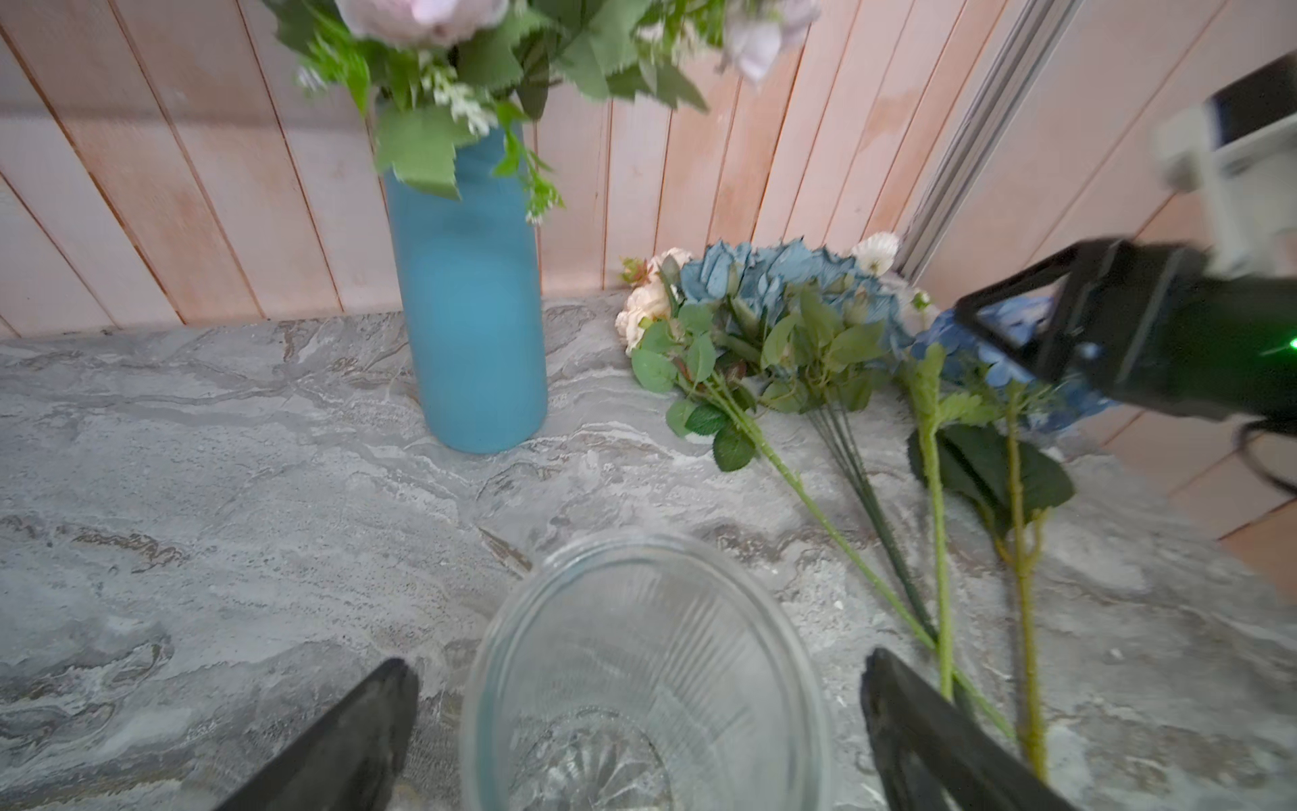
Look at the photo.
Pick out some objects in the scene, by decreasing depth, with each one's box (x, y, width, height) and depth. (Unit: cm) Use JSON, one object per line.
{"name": "white artificial flower", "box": [850, 232, 50, 44], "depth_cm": 52.8}
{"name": "white artificial flower", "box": [615, 272, 56, 83], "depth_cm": 43.4}
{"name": "blue artificial flower", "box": [681, 239, 232, 112], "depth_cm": 42.5}
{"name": "blue vase", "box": [383, 129, 164, 324], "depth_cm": 26.0}
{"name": "white artificial flower", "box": [425, 69, 73, 69], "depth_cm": 14.5}

